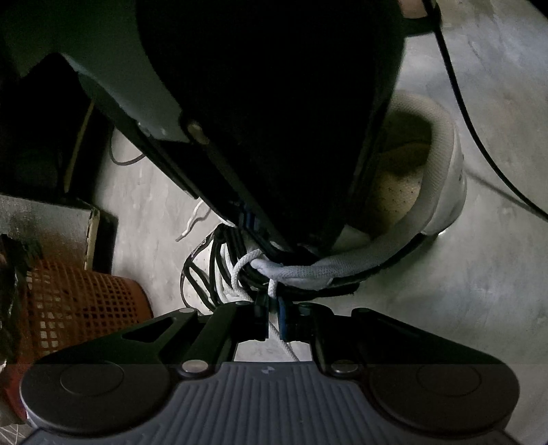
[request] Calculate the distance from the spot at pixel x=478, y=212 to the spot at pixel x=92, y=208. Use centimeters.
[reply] 63.2 cm
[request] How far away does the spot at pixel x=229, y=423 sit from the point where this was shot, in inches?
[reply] 1.5 in
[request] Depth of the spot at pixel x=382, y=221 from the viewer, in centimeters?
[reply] 20.1 cm
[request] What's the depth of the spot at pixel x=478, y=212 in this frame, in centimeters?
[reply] 15.6 cm
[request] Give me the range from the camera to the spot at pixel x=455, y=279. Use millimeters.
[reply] 163 mm
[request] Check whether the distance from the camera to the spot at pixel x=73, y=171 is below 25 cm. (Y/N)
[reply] N
